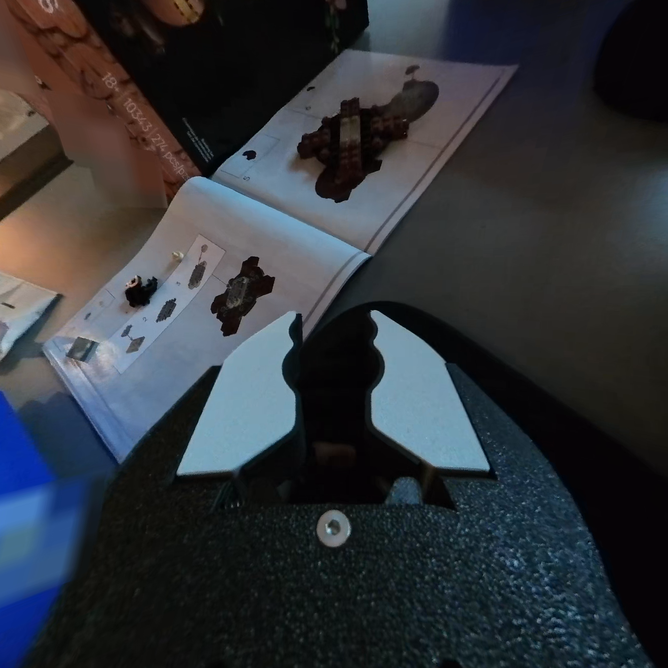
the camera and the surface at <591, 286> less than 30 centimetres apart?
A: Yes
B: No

A

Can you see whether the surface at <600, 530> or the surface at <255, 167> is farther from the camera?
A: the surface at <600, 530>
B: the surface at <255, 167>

B

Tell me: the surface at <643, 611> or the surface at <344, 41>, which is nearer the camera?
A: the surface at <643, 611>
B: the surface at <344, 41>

A

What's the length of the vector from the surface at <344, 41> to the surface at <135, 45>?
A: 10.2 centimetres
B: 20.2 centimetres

B

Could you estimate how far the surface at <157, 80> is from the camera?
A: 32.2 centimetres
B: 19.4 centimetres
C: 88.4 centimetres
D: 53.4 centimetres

B

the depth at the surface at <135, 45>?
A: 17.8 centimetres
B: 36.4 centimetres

A

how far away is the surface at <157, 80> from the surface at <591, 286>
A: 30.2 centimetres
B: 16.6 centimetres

A

